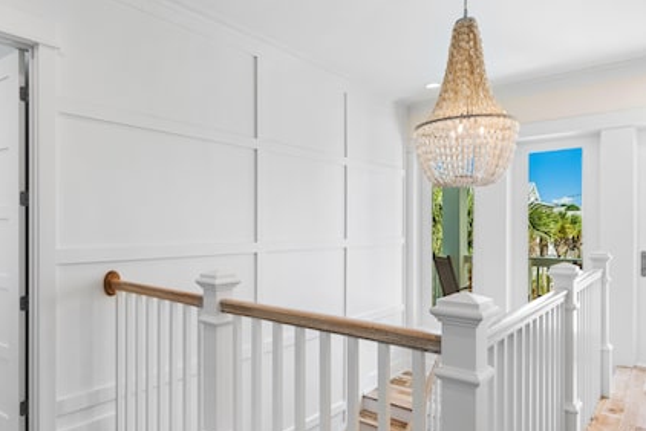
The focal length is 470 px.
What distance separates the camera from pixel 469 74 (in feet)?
7.91

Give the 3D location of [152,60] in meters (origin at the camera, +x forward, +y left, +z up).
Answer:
(2.66, 0.99, 0.89)

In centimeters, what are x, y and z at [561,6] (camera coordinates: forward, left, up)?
(304, -145, 128)

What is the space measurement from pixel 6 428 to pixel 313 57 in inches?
125

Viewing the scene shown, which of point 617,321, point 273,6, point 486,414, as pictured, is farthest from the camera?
point 617,321

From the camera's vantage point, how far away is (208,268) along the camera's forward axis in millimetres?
2969

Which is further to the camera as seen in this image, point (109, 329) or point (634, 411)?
point (634, 411)

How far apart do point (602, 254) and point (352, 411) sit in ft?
8.13

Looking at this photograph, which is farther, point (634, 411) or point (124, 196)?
point (634, 411)

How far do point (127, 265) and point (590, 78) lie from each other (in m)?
4.00

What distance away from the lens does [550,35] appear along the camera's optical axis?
137 inches

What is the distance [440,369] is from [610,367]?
2741 mm

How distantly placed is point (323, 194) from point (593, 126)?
2.36 meters

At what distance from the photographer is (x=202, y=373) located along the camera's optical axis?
188 centimetres

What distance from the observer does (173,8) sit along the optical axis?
9.06 ft

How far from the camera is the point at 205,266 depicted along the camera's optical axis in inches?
115

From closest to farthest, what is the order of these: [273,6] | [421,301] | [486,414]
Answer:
[486,414]
[273,6]
[421,301]

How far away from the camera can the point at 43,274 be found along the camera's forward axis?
2.13 metres

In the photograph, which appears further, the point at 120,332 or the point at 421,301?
the point at 421,301

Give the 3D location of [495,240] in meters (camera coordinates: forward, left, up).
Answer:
(4.63, -1.63, -0.25)

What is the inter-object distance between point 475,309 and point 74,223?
6.43 ft

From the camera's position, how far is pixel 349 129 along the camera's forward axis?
4.30 metres

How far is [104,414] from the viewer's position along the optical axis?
236 cm
